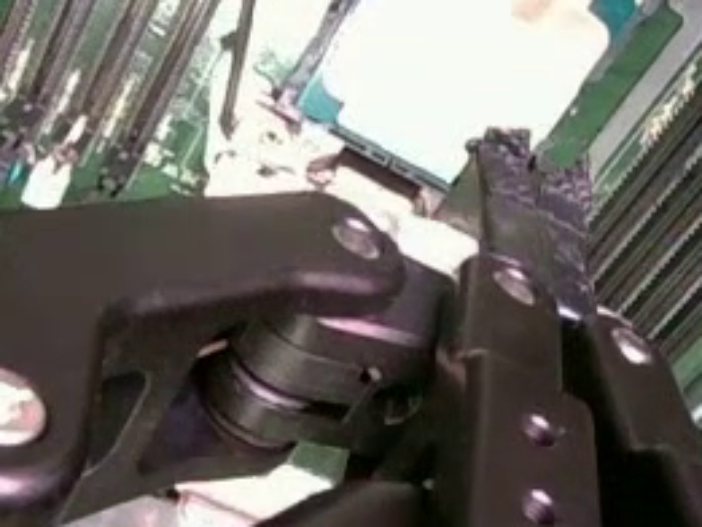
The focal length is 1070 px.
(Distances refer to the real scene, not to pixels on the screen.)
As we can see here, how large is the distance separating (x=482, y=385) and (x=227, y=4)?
12.8cm

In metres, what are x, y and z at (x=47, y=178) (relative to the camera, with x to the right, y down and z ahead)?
(-0.058, -0.016, 0.209)

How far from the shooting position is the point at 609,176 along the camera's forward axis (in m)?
0.217

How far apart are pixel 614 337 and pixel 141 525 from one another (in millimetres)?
212

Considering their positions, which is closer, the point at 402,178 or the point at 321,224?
the point at 321,224

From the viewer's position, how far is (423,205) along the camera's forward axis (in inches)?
8.73

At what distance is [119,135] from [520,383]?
14.0 cm

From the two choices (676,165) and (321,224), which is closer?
(321,224)

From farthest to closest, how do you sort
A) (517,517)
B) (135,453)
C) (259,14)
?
(259,14) > (135,453) > (517,517)

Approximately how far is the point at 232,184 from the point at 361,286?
0.119 meters

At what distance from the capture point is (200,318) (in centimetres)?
9.7

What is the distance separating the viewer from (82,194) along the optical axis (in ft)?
0.703

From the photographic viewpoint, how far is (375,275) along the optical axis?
0.111 metres

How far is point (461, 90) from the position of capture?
202 mm

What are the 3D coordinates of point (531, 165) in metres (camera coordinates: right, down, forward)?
(0.028, -0.015, 0.163)

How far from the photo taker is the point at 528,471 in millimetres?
85

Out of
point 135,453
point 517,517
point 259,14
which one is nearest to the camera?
point 517,517

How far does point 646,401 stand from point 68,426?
66mm

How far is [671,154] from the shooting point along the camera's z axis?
0.213 metres

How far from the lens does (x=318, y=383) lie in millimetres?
110

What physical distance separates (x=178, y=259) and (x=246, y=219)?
0.043 feet

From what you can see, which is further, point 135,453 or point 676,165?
point 676,165

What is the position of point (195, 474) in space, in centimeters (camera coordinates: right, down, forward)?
(-1.5, 2.1, 10.7)
